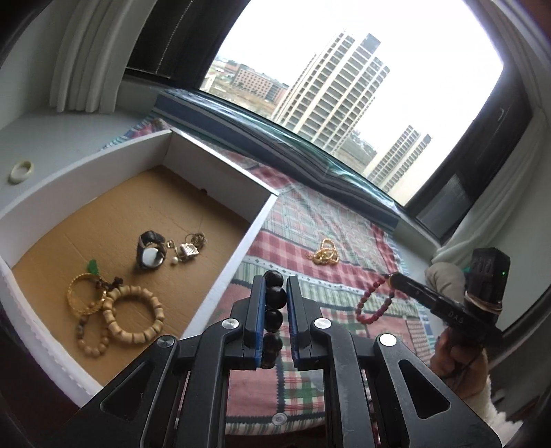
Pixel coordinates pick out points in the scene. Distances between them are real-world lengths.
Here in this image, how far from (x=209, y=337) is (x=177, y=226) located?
1.148ft

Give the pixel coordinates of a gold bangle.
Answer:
[84, 293]

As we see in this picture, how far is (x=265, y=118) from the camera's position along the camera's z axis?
78.1 centimetres

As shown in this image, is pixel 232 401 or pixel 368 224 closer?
pixel 232 401

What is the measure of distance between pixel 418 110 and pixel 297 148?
0.68 meters

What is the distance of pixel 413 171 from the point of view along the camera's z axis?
3.148 feet

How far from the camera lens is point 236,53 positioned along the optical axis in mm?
613

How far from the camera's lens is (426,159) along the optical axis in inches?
35.81

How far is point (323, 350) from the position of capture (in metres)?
0.07

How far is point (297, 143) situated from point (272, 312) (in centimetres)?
73.4

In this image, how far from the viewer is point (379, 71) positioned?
0.64m

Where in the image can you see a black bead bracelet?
(274, 298)

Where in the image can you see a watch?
[150, 250]

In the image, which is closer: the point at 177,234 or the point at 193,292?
the point at 193,292

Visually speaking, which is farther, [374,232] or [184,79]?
[374,232]

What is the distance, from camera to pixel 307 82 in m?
0.70

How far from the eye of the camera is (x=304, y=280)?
0.46 meters

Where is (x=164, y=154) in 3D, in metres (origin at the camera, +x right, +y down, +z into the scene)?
(-0.270, -0.183, 0.457)

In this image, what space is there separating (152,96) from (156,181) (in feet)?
1.39

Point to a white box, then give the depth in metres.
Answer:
(241, 248), 0.294 metres

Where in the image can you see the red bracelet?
(374,303)

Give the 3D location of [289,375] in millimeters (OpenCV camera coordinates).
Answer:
(25, 233, 277)

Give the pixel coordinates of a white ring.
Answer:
[21,170]
